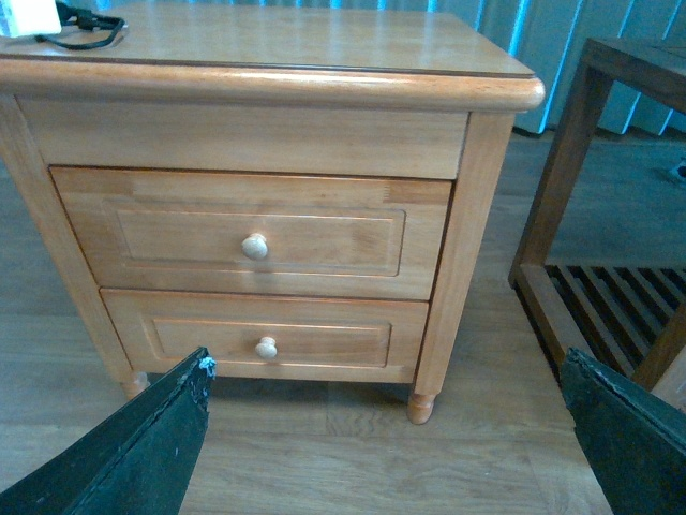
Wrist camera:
1. What does the arm have to do, in the gripper's frame, to bring its fingertips to the charger at (31, 16)? Give it in cm. Return JSON. Count left and down and forward as positive.
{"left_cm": 26.6, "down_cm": -7.0, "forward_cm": 32.7}
